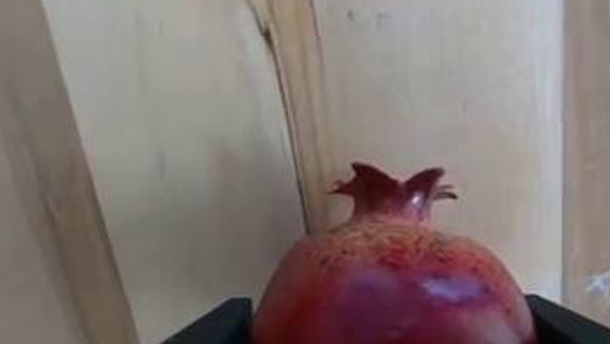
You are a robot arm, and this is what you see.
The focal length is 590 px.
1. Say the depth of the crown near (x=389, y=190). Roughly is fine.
approximately 98 millimetres
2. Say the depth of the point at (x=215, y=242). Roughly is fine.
approximately 115 millimetres
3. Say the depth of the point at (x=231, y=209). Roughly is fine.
approximately 113 millimetres
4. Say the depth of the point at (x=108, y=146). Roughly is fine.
approximately 109 millimetres
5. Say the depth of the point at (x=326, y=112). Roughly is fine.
approximately 110 millimetres
